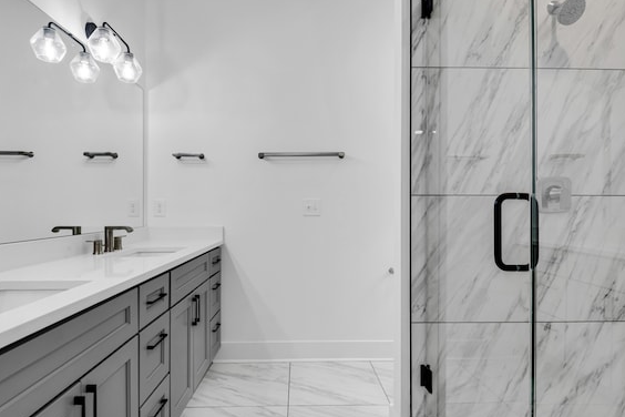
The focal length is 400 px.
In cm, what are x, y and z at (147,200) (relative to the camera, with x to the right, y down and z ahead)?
(-112, -6, 270)

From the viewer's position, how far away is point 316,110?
271 centimetres

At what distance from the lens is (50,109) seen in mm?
1786

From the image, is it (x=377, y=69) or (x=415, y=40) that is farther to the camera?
(x=377, y=69)

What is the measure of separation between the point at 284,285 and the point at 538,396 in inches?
74.2

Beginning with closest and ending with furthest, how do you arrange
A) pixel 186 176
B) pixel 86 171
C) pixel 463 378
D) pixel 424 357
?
pixel 463 378
pixel 424 357
pixel 86 171
pixel 186 176

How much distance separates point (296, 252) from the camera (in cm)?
273

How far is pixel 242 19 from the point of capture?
8.87ft

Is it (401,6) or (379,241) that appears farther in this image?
(379,241)

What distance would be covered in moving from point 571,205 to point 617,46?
0.37 m

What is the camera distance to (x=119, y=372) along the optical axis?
1.22m

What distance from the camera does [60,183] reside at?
1863 millimetres

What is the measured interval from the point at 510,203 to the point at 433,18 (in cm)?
89

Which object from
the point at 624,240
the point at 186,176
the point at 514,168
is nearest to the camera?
the point at 624,240

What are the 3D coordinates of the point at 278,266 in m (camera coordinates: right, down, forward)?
(-0.23, 0.40, 2.73)

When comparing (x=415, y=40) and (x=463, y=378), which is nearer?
(x=463, y=378)

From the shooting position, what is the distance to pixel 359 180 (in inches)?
107

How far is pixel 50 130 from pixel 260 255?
56.1 inches

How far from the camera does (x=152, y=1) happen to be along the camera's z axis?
268 centimetres

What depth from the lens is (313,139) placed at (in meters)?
2.71

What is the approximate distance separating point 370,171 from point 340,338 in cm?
115

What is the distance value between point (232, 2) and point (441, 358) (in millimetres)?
2503

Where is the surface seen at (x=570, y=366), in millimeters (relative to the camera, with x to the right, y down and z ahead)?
(619, 380, 984)
